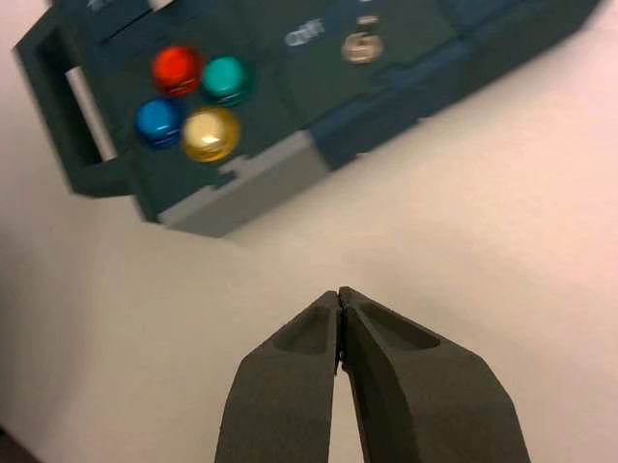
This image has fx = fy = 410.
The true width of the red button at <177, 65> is 1 inch.
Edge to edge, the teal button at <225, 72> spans 1 inch.
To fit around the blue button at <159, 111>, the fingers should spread 1 inch.
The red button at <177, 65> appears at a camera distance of 9 inches.
